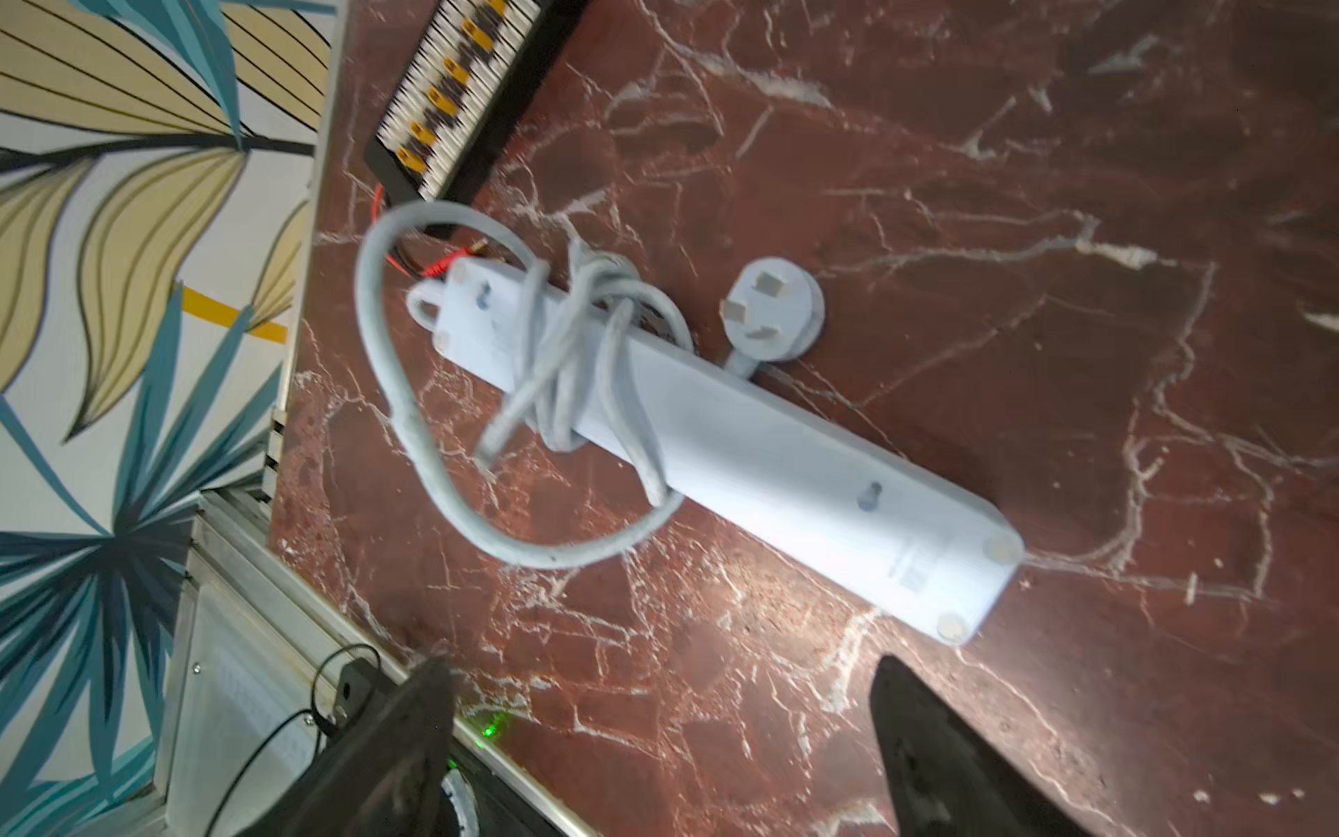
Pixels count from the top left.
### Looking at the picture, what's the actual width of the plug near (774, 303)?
3.8 centimetres

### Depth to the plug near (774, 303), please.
17.5 centimetres

